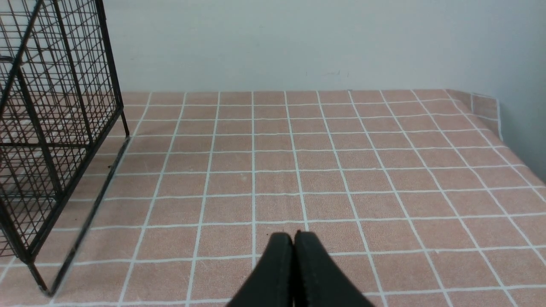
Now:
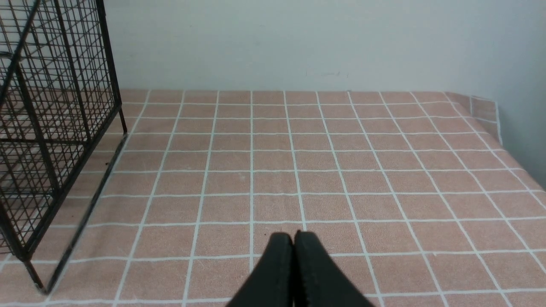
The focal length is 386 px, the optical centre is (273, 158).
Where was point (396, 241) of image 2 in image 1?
[399, 239]
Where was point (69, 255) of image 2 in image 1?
[73, 258]
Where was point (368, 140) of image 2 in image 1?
[369, 139]
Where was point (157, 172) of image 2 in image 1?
[159, 174]
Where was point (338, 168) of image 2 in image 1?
[339, 167]
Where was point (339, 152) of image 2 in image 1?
[340, 151]
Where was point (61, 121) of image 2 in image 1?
[63, 125]
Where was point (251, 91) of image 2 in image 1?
[252, 92]
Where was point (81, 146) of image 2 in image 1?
[83, 149]
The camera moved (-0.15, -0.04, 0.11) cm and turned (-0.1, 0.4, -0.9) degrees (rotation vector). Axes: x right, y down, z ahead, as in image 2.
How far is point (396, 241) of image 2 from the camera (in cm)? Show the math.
Match in image 1: (399, 239)
Lens distortion: small
Corrected for the turn = (399, 239) rotated by (0.1, -0.4, 0.9) degrees = (395, 240)
Shift in x = 395 - 396 = -1 px, too small to triangulate
Estimated depth ≈ 35.8 cm
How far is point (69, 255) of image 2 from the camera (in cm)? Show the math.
Match in image 1: (73, 258)
Lens distortion: small
Corrected for the turn = (73, 258) rotated by (0.1, -0.4, 0.9) degrees = (68, 254)
Shift in x = 68 - 69 = -1 px, too small to triangulate
Estimated depth ≈ 32.8 cm
